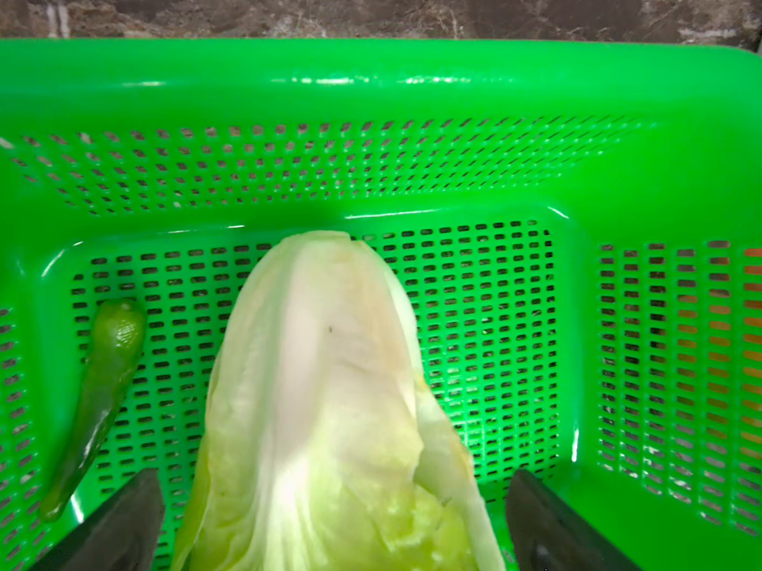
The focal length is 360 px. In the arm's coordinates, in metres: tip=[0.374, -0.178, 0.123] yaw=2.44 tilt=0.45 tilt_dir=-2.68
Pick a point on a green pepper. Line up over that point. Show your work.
Green pepper: at (102, 392)
Going straight down, the gripper lands at: (321, 473)
Gap right in the picture ≈ -0.091 m
Gap up in the picture ≈ -0.002 m
Picture right, in the arm's axes = (cos(yaw), sin(yaw)) = (cos(2.44), sin(2.44)) = (-0.764, 0.645)
Picture up, in the arm's axes = (-sin(yaw), cos(yaw)) = (-0.645, -0.764)
Move = gap right × picture right + gap up × picture up = -0.091 × (-0.764, 0.645) + (-0.002) × (-0.645, -0.764) = (0.071, -0.057) m
Target = tip + move = (0.374, -0.178) + (0.071, -0.057) = (0.445, -0.235) m
Length of the move = √(0.071² + (-0.057)²) = 0.091 m
Lined up already (within 0.02 m)? 0.091 ≥ 0.02, so no
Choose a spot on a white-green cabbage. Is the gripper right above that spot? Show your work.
White-green cabbage: at (331, 408)
Going straight down, the gripper lands at: (321, 473)
Gap right in the picture ≈ 0.005 m
Gap up in the picture ≈ 0.015 m
Picture right, in the arm's axes = (cos(yaw), sin(yaw)) = (cos(2.44), sin(2.44)) = (-0.764, 0.645)
Picture up, in the arm's axes = (-sin(yaw), cos(yaw)) = (-0.645, -0.764)
Move = gap right × picture right + gap up × picture up = 0.005 × (-0.764, 0.645) + 0.015 × (-0.645, -0.764) = (-0.013, -0.008) m
Target = tip + move = (0.374, -0.178) + (-0.013, -0.008) = (0.361, -0.186) m
Length of the move = √((-0.013)² + (-0.008)²) = 0.015 m
Lined up (within 0.02 m)? 0.015 < 0.02, so yes
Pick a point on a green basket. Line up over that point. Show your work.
Green basket: at (331, 75)
Going straight down, the gripper lands at: (321, 473)
Gap right in the picture ≈ 0.005 m
Gap up in the picture ≈ 0.106 m
Picture right, in the arm's axes = (cos(yaw), sin(yaw)) = (cos(2.44), sin(2.44)) = (-0.764, 0.645)
Picture up, in the arm's axes = (-sin(yaw), cos(yaw)) = (-0.645, -0.764)
Move = gap right × picture right + gap up × picture up = 0.005 × (-0.764, 0.645) + 0.106 × (-0.645, -0.764) = (-0.072, -0.078) m
Target = tip + move = (0.374, -0.178) + (-0.072, -0.078) = (0.302, -0.256) m
Length of the move = √((-0.072)² + (-0.078)²) = 0.106 m
Lined up already (within 0.02 m)? 0.106 ≥ 0.02, so no
